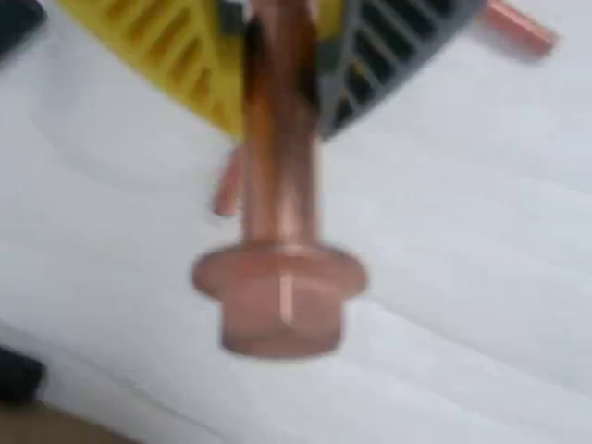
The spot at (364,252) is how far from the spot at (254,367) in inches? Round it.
approximately 5 in
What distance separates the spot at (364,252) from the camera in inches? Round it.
approximately 12 in
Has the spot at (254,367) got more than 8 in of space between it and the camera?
yep
